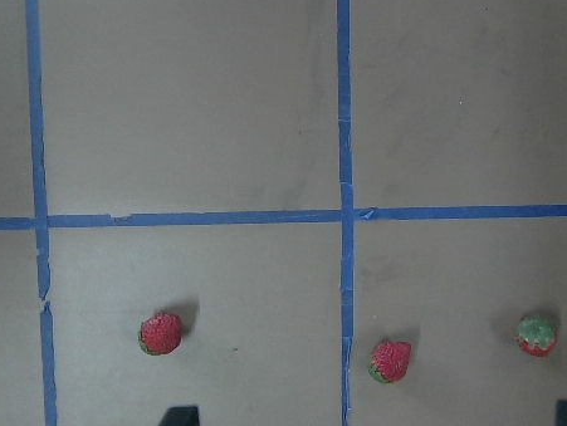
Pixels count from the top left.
How far off is the spot at pixel x=169, y=419 from the spot at pixel x=477, y=213? Give it in centimeters.
=> 37.9 cm
How far off is the spot at pixel x=497, y=289 from the spot at pixel x=235, y=23? Give it in centimeters.
=> 30.2 cm
How far off is the spot at pixel x=357, y=284 from the spot at pixel x=386, y=219? Give it in centimeters.
=> 5.9 cm
Tell me how far into the scene the spot at pixel x=357, y=284 sits, measured from the camera. Give it in centimeters.
=> 47.8 cm
What distance is the spot at pixel x=169, y=419 from the camera at? Give it in centimeters.
=> 14.1 cm
distance camera the spot at pixel x=511, y=342
Give it in centimeters.
=> 47.9 cm
